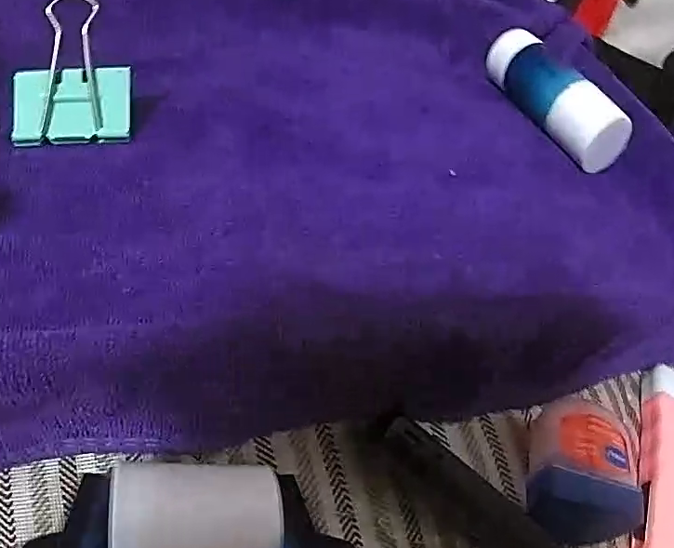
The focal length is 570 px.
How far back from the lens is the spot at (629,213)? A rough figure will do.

I'd say 245 mm.

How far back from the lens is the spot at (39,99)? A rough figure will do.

I'd say 169 mm.

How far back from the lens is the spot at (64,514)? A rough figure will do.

I'd say 106 mm.

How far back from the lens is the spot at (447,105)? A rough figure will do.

I'd say 255 mm.

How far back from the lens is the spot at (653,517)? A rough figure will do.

I'd say 138 mm.

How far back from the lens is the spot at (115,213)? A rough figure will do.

I'd say 161 mm.

